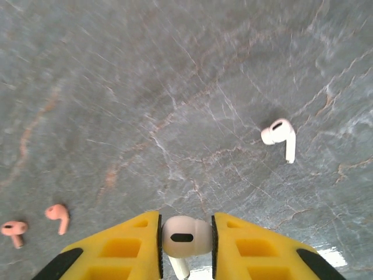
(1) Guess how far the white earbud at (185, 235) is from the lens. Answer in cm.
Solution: Around 8.4 cm
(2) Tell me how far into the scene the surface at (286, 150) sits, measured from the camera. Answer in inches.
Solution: Around 6.6 in
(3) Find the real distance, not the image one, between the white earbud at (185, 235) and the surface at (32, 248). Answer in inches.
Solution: Around 10.3 in
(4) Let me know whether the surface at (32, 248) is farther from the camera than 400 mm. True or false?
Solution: False
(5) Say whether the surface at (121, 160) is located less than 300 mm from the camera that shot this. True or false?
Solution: True
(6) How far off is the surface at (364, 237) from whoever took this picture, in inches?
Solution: Around 6.4 in
